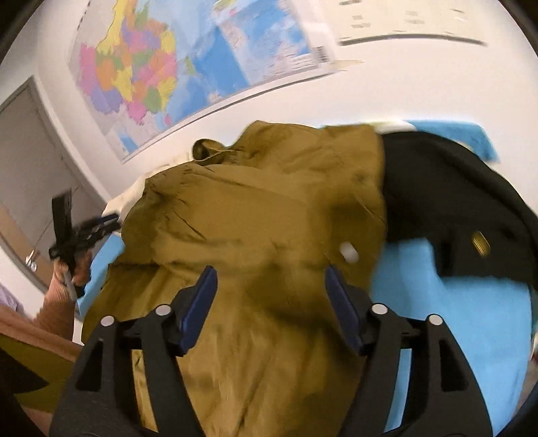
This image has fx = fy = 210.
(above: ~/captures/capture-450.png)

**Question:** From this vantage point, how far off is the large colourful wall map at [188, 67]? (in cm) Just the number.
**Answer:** 32.1

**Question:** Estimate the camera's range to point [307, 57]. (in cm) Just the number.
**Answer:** 22.9

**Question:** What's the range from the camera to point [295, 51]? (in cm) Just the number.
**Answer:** 23.0

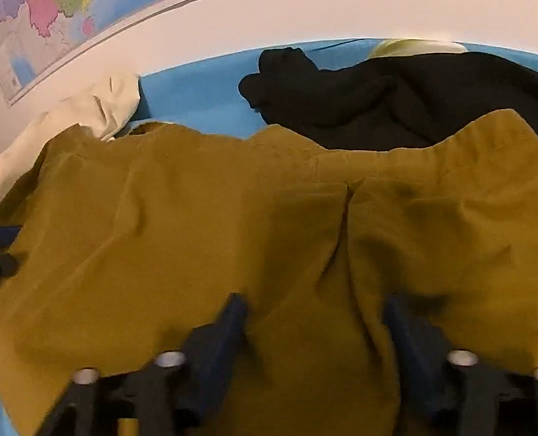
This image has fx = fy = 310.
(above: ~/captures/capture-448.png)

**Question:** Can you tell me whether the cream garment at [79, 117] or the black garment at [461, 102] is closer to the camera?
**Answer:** black garment

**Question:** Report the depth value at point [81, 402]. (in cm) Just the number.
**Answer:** 5.3

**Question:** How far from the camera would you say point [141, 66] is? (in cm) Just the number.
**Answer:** 38.9

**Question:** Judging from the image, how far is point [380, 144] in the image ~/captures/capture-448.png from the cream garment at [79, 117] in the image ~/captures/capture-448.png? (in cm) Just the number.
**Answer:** 41.4

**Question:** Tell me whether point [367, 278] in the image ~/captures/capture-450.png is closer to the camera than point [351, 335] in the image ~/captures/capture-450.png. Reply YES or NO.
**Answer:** NO

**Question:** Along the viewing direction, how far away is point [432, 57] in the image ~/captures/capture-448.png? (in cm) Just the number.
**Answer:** 19.6

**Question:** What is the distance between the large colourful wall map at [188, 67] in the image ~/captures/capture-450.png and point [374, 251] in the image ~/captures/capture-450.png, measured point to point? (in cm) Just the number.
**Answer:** 46.4

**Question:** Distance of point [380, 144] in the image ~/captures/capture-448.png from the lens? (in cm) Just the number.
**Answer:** 20.7

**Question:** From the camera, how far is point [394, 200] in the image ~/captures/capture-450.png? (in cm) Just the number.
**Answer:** 18.1

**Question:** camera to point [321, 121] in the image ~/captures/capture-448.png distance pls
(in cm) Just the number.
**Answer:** 24.4

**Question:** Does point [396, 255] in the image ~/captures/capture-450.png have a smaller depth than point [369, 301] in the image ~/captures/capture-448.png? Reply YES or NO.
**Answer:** NO

